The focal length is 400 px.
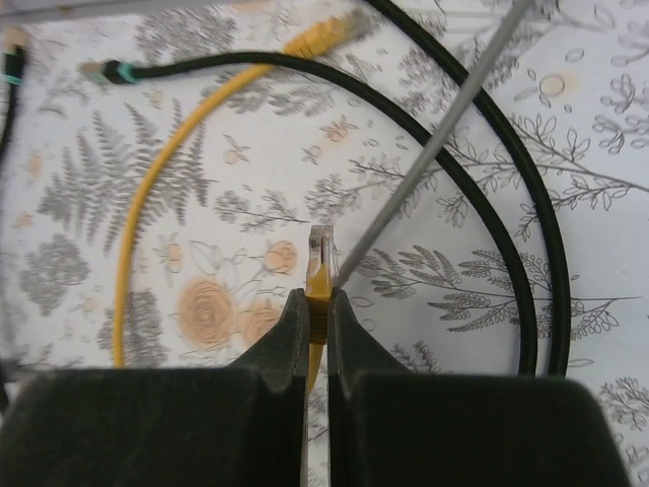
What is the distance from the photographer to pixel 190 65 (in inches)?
9.12

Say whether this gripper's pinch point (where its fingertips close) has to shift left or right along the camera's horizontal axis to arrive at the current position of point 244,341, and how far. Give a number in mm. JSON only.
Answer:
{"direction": "left", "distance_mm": 42}

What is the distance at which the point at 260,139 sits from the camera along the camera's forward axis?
0.217 meters

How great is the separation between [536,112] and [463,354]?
0.106 metres

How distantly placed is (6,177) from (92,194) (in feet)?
0.336

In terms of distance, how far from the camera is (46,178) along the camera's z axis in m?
0.289

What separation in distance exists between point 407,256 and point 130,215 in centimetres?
17.5

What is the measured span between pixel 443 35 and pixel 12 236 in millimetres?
329

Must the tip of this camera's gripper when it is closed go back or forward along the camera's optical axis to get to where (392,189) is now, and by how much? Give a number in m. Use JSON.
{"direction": "forward", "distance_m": 0.037}

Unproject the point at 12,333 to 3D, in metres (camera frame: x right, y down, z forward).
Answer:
(-0.234, 0.064, 0.295)

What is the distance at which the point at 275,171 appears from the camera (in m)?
0.212

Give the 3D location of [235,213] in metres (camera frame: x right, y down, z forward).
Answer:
(-0.049, -0.019, 0.220)

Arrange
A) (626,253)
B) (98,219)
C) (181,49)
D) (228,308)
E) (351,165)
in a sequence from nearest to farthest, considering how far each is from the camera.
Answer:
1. (626,253)
2. (351,165)
3. (228,308)
4. (181,49)
5. (98,219)

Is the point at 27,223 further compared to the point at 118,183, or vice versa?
the point at 27,223

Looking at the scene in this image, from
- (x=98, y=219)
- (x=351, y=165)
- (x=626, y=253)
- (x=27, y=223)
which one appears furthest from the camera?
(x=27, y=223)

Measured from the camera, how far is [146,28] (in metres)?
0.256

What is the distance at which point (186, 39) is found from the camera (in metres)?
0.242

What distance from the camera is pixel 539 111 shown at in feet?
0.535

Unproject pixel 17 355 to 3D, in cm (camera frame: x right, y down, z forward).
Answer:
(-22.7, 7.9, 29.1)

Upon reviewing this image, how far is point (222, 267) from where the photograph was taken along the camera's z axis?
0.222 meters

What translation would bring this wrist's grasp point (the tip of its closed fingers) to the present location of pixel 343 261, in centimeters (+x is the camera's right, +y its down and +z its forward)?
(1.0, -1.3, 4.5)

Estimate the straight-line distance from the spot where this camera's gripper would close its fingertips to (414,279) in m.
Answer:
0.052

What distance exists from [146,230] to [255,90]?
0.108 meters

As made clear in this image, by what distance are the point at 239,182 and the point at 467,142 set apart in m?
0.120

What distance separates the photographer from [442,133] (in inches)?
6.83

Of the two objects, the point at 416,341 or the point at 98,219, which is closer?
the point at 416,341

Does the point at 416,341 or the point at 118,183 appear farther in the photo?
the point at 118,183
